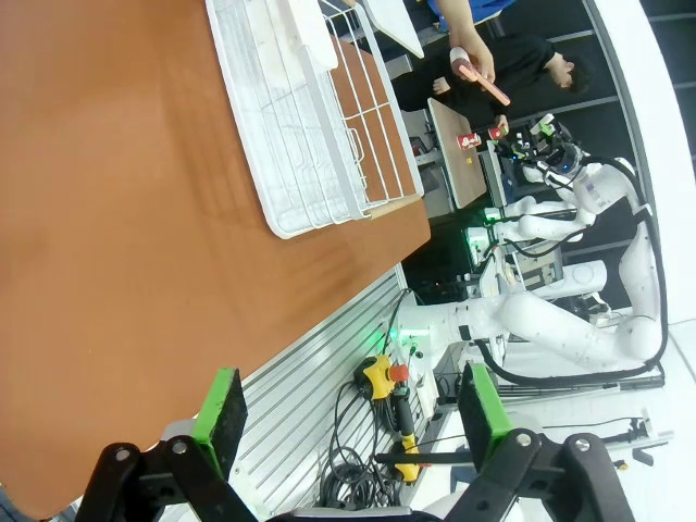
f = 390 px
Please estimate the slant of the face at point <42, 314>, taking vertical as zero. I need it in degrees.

90

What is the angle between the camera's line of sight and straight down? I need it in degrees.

62

